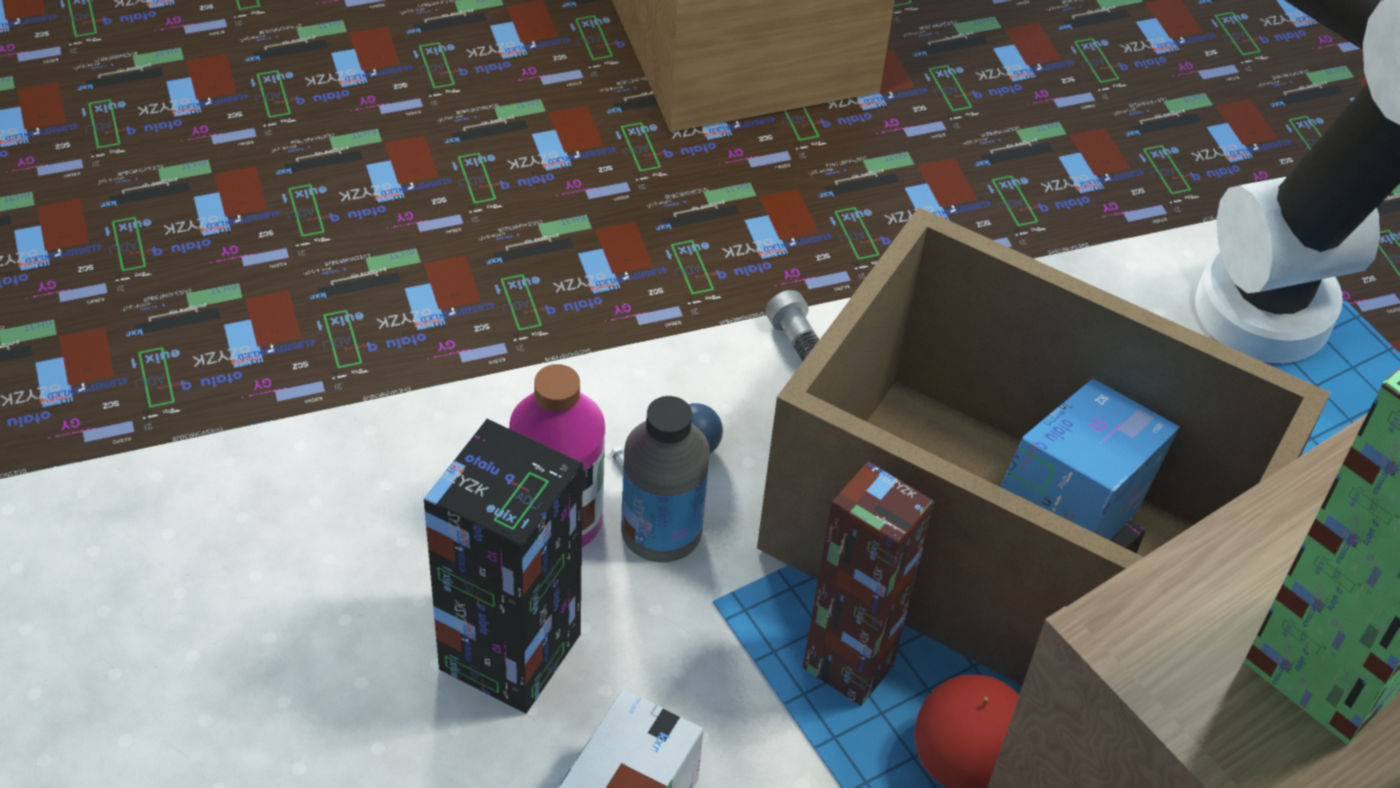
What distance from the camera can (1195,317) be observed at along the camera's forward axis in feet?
5.196

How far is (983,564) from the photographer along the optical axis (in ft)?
4.247

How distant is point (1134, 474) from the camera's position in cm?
131.8

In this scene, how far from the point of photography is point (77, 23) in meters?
2.643

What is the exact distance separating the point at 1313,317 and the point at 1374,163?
8.08 inches

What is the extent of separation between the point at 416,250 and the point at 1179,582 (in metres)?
1.556

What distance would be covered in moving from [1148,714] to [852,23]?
1.683m

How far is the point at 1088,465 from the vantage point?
4.267 ft

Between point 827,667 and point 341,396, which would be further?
point 341,396

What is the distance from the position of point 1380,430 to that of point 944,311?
2.055 ft

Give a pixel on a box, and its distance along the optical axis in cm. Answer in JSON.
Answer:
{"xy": [1091, 459], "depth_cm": 130.8}

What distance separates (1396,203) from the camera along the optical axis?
2565 millimetres

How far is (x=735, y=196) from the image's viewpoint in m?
2.511

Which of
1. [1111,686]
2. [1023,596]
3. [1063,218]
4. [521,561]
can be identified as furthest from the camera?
[1063,218]

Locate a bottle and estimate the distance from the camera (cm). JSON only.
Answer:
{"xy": [664, 483], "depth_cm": 134.2}

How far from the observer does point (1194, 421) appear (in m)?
1.381

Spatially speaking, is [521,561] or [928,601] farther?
[928,601]

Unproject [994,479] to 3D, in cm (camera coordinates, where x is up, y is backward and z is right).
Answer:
(-6.2, -146.7, 21.2)

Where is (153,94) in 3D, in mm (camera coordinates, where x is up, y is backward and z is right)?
(378, -2569, -690)
